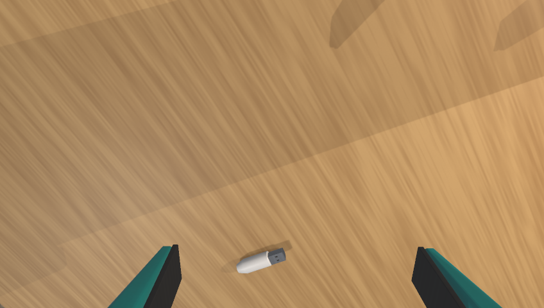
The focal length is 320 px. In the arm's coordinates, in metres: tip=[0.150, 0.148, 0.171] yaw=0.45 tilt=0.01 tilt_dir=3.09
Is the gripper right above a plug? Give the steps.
Plug: pixel (261, 260)
Going straight down, the gripper lands at: (287, 155)
Gap right in the picture ≈ -0.019 m
Gap up in the picture ≈ -0.082 m
Picture right, in the arm's axes = (cos(yaw), sin(yaw)) = (cos(0.45), sin(0.45)) = (0.900, 0.435)
Picture up, in the arm's axes = (-sin(yaw), cos(yaw)) = (-0.435, 0.900)
Move = gap right · picture right + gap up · picture up = -0.019 · (0.900, 0.435) + (-0.082) · (-0.435, 0.900) = (0.019, -0.082) m
Target = tip + move = (0.150, 0.148) + (0.019, -0.082) = (0.169, 0.066) m
Distance to move = √(0.019² + (-0.082)²) = 0.084 m
Lined up (within 0.02 m)? 0.084 ≥ 0.02, so no
